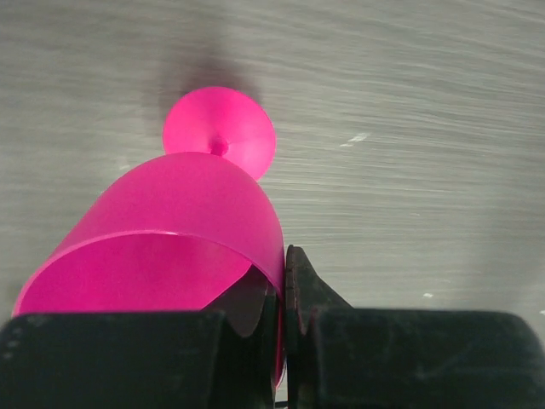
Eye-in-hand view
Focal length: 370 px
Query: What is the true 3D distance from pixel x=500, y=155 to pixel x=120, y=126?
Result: 34.7 cm
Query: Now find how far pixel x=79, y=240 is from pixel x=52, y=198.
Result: 22.0 cm
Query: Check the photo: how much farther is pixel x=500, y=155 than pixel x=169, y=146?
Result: 11.2 cm
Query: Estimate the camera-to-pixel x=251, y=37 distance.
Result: 25.6 cm
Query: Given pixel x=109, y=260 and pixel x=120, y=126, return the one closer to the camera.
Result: pixel x=109, y=260
